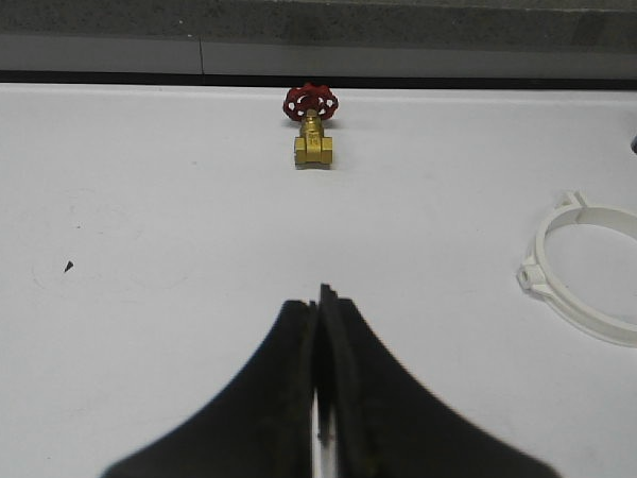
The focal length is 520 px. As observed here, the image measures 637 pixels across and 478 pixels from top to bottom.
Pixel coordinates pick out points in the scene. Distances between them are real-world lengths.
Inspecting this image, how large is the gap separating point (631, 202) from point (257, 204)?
0.333 meters

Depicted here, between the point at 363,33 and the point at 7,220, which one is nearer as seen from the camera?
the point at 7,220

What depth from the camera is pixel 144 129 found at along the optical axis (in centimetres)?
49.0

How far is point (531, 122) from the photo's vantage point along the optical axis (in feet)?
1.748

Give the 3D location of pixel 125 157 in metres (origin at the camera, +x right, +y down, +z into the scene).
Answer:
(-0.172, -0.073, 0.463)

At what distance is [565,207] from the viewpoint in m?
0.438

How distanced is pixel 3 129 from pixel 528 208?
0.478m

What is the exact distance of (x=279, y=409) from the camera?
76 mm

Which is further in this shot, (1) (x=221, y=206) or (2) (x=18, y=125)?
(2) (x=18, y=125)

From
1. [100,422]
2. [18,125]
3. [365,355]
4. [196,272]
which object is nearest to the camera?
[365,355]

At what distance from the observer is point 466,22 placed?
1.625ft

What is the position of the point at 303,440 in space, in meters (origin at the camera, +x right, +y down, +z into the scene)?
(-0.002, 0.026, 0.069)

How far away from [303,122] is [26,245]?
0.821ft

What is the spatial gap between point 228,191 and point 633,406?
334 millimetres

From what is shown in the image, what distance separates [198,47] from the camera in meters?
0.507

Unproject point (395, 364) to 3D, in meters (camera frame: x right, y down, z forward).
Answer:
(0.013, 0.022, 0.091)

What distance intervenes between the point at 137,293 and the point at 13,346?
0.082m

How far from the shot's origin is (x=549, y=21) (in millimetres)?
498

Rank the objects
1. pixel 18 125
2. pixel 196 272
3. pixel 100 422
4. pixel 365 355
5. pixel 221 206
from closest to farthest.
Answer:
pixel 365 355, pixel 100 422, pixel 196 272, pixel 221 206, pixel 18 125

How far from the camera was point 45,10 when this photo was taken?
1.505ft

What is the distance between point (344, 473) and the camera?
0.068 metres

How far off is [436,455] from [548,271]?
36.4 centimetres
